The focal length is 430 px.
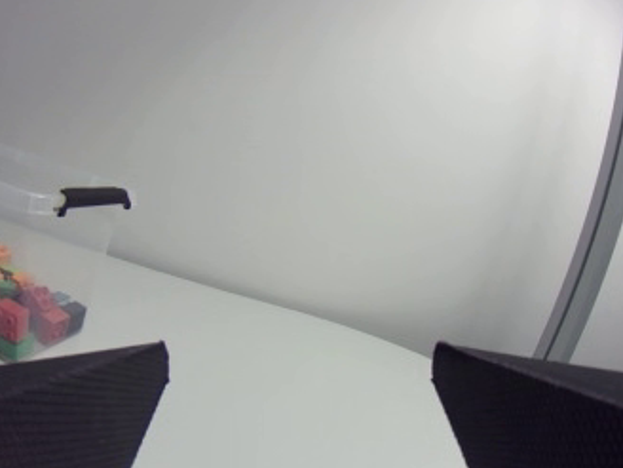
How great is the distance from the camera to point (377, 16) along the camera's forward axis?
0.746 m

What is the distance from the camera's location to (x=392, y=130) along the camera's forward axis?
0.789 m

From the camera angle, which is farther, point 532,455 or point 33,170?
point 33,170

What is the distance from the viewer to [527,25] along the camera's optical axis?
77.4 cm

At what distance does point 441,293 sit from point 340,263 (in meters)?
0.225

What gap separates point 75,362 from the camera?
0.222ft

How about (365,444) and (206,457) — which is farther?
(365,444)

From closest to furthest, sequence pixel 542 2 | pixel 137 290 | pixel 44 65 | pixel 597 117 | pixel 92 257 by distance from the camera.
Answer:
1. pixel 92 257
2. pixel 137 290
3. pixel 44 65
4. pixel 542 2
5. pixel 597 117

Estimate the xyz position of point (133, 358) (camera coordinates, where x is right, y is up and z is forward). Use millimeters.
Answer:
(-37, -26, 82)

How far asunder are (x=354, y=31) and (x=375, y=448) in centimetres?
69.2

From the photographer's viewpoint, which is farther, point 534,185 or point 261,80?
point 534,185

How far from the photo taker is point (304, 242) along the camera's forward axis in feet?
2.658

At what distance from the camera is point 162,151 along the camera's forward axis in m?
0.752

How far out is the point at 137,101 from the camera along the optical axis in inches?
28.76

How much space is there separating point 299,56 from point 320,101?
3.72 inches

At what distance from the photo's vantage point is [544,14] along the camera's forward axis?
0.772 meters

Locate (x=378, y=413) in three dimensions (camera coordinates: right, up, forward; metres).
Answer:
(0.085, -0.224, 0.504)

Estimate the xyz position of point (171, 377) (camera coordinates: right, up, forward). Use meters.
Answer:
(-0.154, -0.158, 0.441)

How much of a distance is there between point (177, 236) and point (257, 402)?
0.424m

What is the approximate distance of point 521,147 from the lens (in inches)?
32.34

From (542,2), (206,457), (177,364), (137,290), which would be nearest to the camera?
(206,457)

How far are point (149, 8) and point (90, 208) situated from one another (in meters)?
0.524

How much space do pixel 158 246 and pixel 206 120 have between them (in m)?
0.251
